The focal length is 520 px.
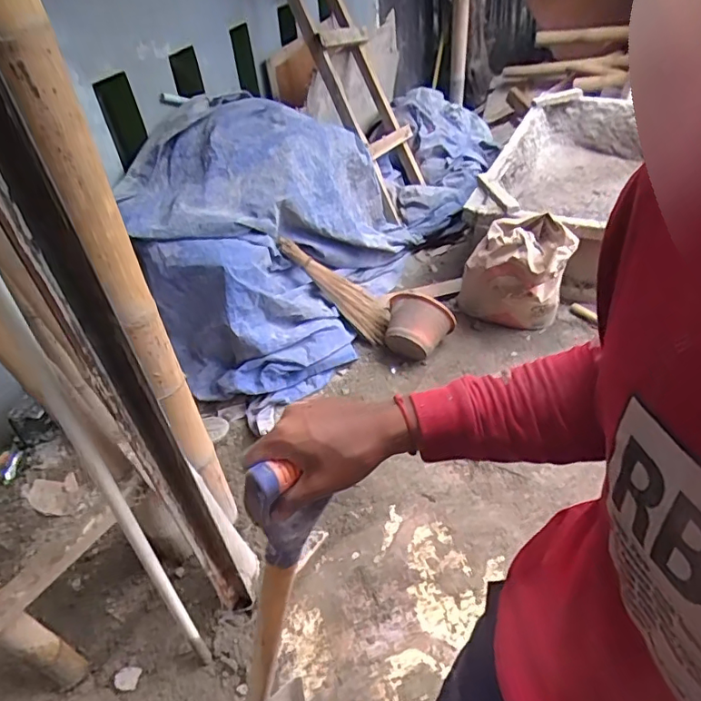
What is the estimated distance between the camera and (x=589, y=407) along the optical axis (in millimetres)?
447

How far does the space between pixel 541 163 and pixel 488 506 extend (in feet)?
5.142

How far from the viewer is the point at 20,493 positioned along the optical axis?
151.2 cm

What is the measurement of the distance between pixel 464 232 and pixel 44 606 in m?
1.873

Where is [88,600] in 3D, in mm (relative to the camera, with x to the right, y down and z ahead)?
(-649, 619, 1298)

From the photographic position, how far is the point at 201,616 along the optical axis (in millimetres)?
1232

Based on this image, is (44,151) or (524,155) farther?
(524,155)

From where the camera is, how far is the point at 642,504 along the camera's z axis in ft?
0.792

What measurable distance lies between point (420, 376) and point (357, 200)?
66.7 cm

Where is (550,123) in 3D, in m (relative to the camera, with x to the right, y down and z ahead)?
(0.867, -0.985, 2.268)

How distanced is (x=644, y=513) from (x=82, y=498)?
1.594 m

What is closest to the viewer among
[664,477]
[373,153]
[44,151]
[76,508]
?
[664,477]

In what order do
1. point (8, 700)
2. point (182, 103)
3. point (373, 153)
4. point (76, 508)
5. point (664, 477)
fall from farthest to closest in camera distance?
1. point (373, 153)
2. point (182, 103)
3. point (76, 508)
4. point (8, 700)
5. point (664, 477)

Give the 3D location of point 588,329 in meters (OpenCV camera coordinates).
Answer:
(0.811, -0.073, 1.783)

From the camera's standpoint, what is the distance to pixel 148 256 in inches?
57.61

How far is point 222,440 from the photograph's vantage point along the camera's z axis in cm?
159.5

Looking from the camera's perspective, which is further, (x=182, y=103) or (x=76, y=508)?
(x=182, y=103)

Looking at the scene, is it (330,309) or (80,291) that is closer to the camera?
(80,291)

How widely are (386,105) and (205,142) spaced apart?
0.993 meters

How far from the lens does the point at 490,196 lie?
1760 mm

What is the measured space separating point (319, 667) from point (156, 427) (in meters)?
0.727

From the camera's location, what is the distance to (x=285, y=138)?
5.280 ft

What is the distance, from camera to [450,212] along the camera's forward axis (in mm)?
2080
